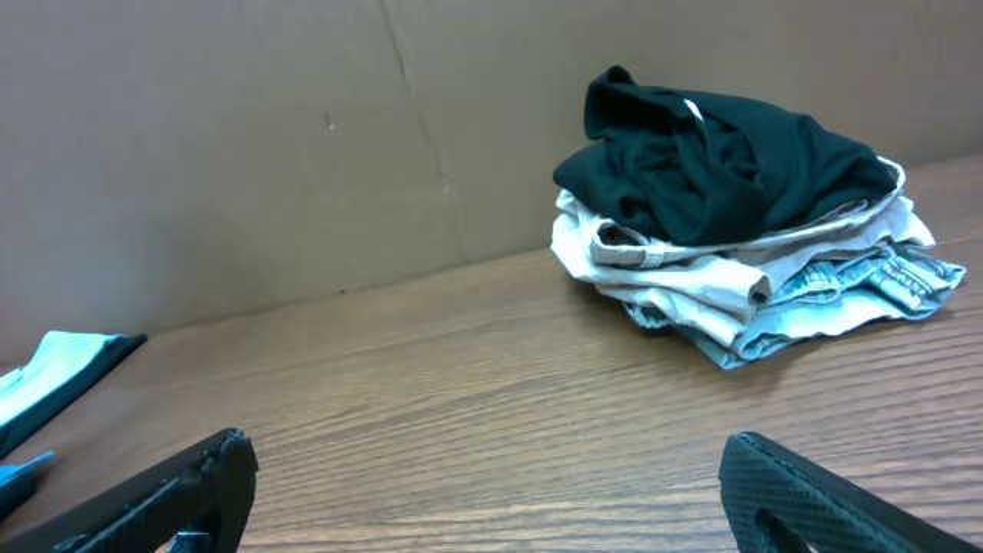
- What is the depth gap between the gripper fingertips and the black garment located at x=722, y=178, along the approach direction only (m)? Reply in plain English.
- About 0.267 m along the axis.
- How much does the wrist need to advance for the fingertips to be even with the light-blue garment located at x=893, y=283 (m)? Reply in plain English.
- About 0.241 m.
- Which way must you shift to be aligned with the light-blue garment located at x=893, y=283: left or right? Reply in plain English.
- Right for the light-blue garment located at x=893, y=283.
